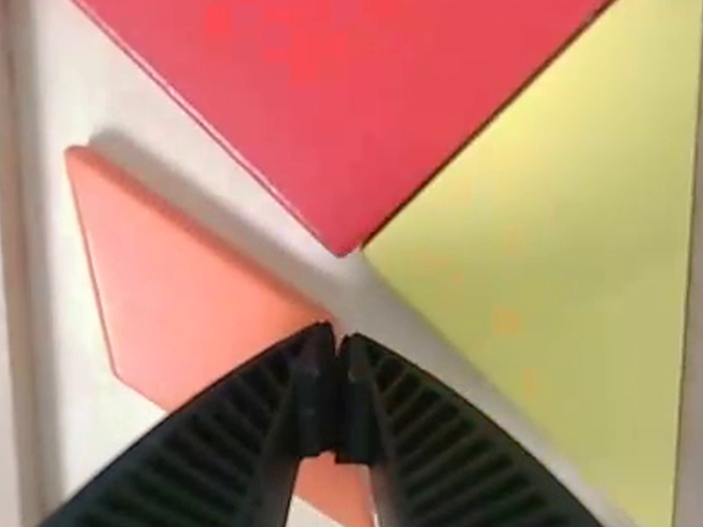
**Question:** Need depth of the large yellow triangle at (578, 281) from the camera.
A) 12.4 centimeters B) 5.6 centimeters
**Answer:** A

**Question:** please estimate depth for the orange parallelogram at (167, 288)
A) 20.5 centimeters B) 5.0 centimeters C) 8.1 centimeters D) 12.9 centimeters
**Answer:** D

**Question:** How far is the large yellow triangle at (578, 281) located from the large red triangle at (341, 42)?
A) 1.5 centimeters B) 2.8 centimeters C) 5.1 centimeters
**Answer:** C

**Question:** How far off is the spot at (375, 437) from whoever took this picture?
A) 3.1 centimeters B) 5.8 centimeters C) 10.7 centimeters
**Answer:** C

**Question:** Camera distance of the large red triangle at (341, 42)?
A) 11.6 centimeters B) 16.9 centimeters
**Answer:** A

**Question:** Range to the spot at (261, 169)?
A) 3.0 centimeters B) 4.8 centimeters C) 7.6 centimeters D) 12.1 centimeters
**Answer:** D

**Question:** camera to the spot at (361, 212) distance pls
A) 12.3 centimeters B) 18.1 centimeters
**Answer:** A

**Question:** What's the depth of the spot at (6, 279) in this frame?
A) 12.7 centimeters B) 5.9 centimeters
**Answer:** A

